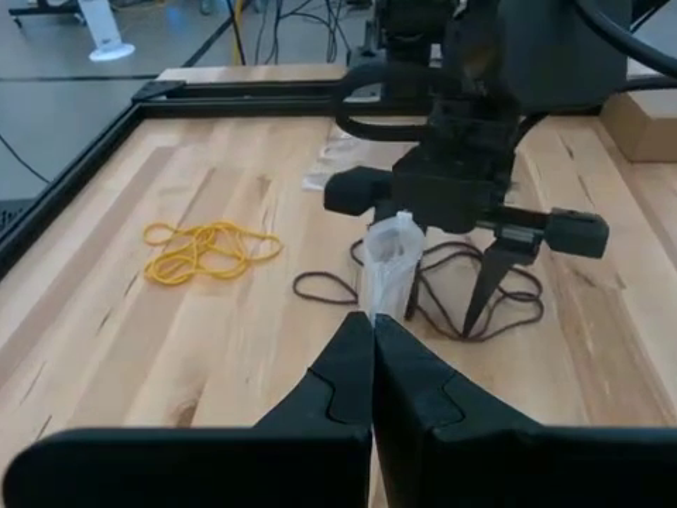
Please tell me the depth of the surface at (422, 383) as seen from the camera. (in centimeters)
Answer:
About 7 cm from the camera.
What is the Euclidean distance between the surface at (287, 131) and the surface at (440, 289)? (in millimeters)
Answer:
They're about 315 mm apart.
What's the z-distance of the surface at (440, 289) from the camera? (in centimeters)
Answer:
It's about 37 cm away.
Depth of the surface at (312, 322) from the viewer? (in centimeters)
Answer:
The camera is 35 cm from the surface at (312, 322).
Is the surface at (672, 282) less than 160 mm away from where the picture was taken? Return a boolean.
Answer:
False
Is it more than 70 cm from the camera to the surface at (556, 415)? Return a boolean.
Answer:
False
